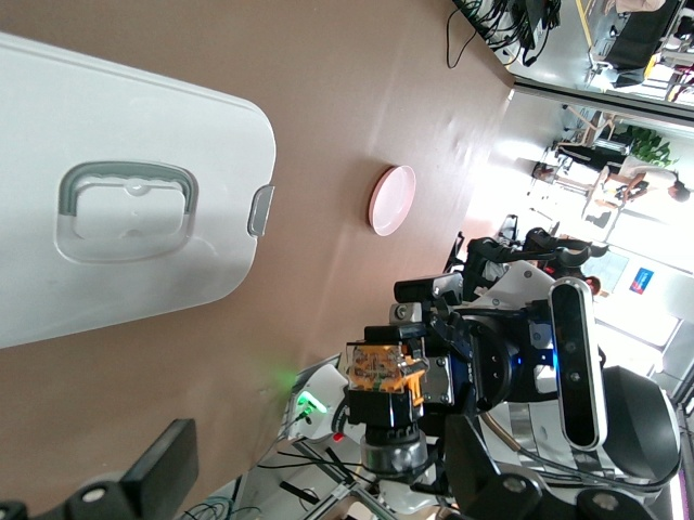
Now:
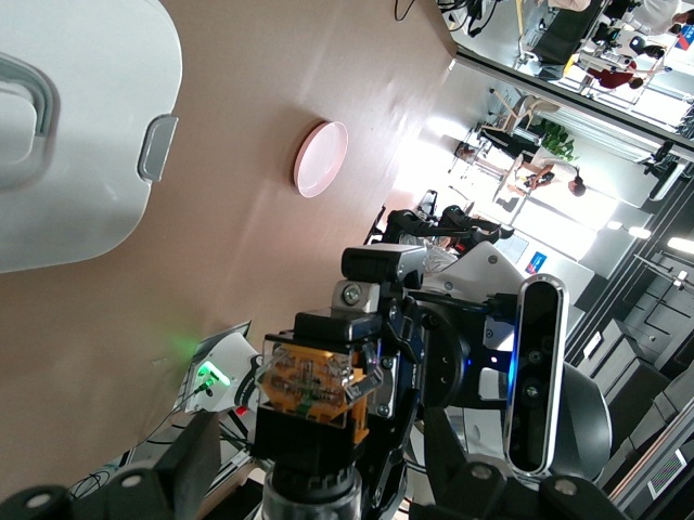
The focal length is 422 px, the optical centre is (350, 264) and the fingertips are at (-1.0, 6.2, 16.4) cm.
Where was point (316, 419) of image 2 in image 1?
[385, 390]
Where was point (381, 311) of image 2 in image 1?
[424, 321]
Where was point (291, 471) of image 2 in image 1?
[375, 429]
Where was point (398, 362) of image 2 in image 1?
[450, 360]
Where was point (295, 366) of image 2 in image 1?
[367, 359]
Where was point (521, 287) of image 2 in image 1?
[548, 292]
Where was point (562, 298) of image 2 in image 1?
[582, 295]
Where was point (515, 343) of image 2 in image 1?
[553, 339]
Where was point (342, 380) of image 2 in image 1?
[397, 363]
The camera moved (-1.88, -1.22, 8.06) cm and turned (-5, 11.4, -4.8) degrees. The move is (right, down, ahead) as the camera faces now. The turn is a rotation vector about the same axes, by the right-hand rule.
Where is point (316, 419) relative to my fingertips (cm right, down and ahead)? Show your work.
Match in image 1: (385, 390)
Lens distortion: small
Corrected for the turn = (385, 390) rotated by (5, -11.4, 4.8) degrees = (292, 350)
Parallax in y = 350 − 419 = -69 px
Pixels from centre = 350 − 264 = 86 px
Depth = (focal length × move down − pixels from centre × move ahead) / parallax = (422 × (-1.22) − 86 × 8.06) / (-69) = (-514.84 − 693.16) / (-69) = -1208 / (-69) = 17.5 cm
Right of the camera = (x − centre x) × depth / focal length = (316 − 350) × 17.5 / 422 = -1.4 cm
Down from the camera = (y − centre y) × depth / focal length = (419 − 264) × 17.5 / 422 = 6.4 cm
Offset = (right, down, depth) − fingertips = (-1.4, 6.4, 17.5) − (-1.0, 6.2, 16.4) = (-0.4, 0.2, 1.1) cm
Would closing now pinch that exact spot? maybe
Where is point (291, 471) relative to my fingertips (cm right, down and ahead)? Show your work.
Match in image 1: (375, 429)
Lens distortion: small
Corrected for the turn = (375, 429) rotated by (5, -11.4, 4.8) degrees = (279, 387)
Parallax in y = 387 − 471 = -84 px
Pixels from centre = 387 − 264 = 123 px
Depth = (focal length × move down − pixels from centre × move ahead) / parallax = (422 × (-1.22) − 123 × 8.06) / (-84) = (-514.84 − 991.38) / (-84) = -1506.22 / (-84) = 17.9 cm
Right of the camera = (x − centre x) × depth / focal length = (291 − 350) × 17.9 / 422 = -2.5 cm
Down from the camera = (y − centre y) × depth / focal length = (471 − 264) × 17.9 / 422 = 8.8 cm
Offset = (right, down, depth) − fingertips = (-2.5, 8.8, 17.9) − (-1.0, 6.2, 16.4) = (-1.5, 2.6, 1.5) cm
Would closing now pinch that exact spot? no
